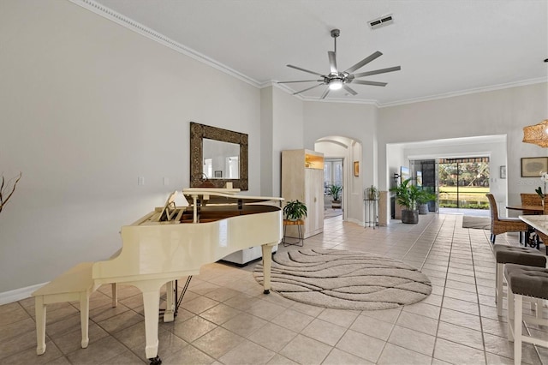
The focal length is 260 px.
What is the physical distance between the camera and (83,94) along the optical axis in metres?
3.43

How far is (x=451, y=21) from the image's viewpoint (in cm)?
392

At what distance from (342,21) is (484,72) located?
13.1ft

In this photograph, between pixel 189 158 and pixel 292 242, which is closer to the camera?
pixel 189 158

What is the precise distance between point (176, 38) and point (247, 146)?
250cm

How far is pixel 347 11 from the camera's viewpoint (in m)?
3.68

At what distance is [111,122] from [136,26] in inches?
62.6

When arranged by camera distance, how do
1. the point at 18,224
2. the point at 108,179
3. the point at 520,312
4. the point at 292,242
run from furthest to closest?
the point at 292,242 → the point at 108,179 → the point at 18,224 → the point at 520,312

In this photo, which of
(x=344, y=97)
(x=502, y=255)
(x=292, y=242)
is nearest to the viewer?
(x=502, y=255)

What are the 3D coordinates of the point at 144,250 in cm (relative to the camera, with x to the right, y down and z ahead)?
(-90, 47, 180)

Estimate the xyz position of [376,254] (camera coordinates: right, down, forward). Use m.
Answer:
(1.86, 1.30, 4.71)

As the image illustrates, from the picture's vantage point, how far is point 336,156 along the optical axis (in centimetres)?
942

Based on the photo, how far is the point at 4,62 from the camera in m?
2.86

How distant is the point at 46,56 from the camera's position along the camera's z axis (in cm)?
315

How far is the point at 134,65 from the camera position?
3.99 metres

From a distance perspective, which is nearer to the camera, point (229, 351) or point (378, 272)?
point (229, 351)

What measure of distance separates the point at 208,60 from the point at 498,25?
490 cm

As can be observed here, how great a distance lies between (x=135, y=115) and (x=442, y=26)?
4.95 m

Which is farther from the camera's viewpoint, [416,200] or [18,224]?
[416,200]

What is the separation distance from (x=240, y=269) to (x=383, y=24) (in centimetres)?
437

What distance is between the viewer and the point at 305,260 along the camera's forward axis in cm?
436

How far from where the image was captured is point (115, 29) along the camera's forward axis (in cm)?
378

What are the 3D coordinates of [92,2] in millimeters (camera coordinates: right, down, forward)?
(-2454, -2431, 3488)
